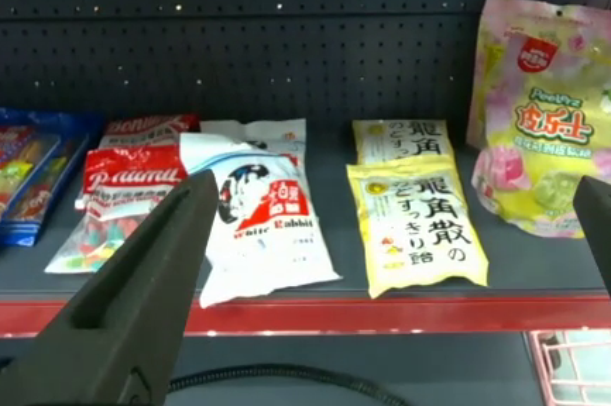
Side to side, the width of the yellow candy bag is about 12 cm.
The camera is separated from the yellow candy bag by 48 cm.
